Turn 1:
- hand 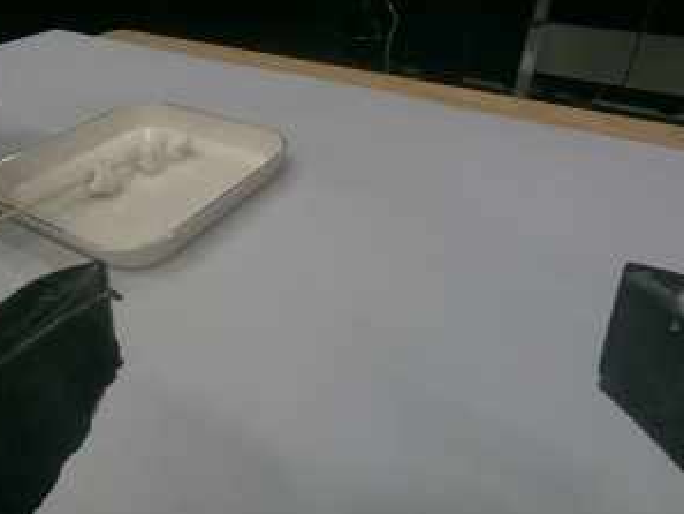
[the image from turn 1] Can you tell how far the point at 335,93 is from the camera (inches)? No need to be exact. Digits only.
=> 17
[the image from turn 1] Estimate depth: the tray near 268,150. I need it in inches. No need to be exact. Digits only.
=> 13
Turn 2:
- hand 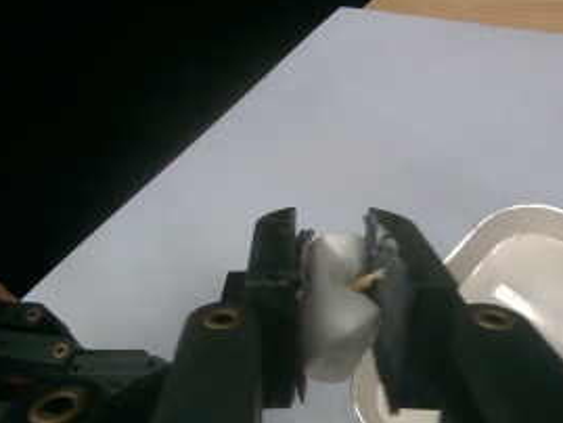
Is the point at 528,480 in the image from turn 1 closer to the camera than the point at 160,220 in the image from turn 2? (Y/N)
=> Y
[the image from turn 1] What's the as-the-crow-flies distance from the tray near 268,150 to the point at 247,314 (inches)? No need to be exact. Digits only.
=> 6
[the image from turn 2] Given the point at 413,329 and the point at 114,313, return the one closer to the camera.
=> point at 413,329
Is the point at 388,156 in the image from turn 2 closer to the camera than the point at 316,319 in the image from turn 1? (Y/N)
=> N
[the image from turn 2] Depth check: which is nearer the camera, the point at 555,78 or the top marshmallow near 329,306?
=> top marshmallow near 329,306
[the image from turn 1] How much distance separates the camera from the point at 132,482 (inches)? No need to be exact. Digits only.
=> 6
